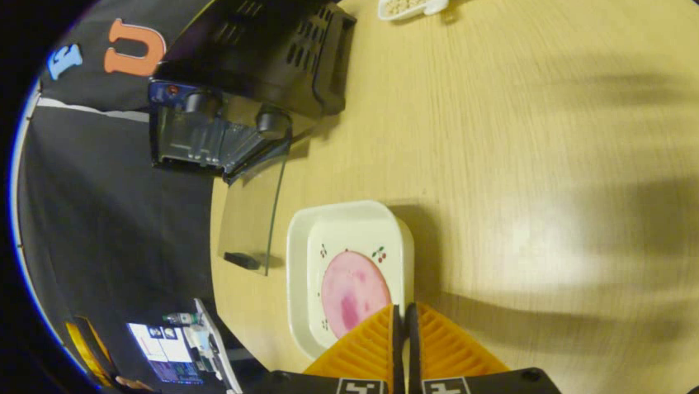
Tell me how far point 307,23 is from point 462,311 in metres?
0.350

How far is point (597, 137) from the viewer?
9.3 cm

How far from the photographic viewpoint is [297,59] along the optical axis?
23.4 cm

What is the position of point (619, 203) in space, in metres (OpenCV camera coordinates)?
(0.134, 0.003, 0.081)

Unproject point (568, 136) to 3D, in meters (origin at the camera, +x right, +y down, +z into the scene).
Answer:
(0.120, -0.041, 0.108)

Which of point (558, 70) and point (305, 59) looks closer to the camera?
point (558, 70)

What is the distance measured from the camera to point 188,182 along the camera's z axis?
123.2 centimetres

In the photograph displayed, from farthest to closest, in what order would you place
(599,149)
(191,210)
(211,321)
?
(191,210) → (211,321) → (599,149)

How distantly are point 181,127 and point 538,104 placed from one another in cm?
53.1

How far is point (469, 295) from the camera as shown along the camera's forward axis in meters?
0.142

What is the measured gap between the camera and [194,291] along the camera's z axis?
48.72 inches

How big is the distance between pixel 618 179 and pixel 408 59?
8.29 inches

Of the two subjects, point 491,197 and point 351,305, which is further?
point 351,305

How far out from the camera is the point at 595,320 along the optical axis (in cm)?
7.7

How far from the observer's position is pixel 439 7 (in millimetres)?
158

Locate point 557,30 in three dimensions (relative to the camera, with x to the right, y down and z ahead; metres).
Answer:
(0.137, -0.139, 0.107)

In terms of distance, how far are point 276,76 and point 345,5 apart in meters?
0.266

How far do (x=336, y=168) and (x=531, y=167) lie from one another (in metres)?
0.187

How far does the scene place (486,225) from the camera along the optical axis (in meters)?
0.143

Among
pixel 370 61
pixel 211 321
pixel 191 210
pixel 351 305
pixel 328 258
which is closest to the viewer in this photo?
pixel 351 305

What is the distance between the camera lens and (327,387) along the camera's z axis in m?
0.063

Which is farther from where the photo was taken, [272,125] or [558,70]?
[272,125]

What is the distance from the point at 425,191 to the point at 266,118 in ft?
0.551
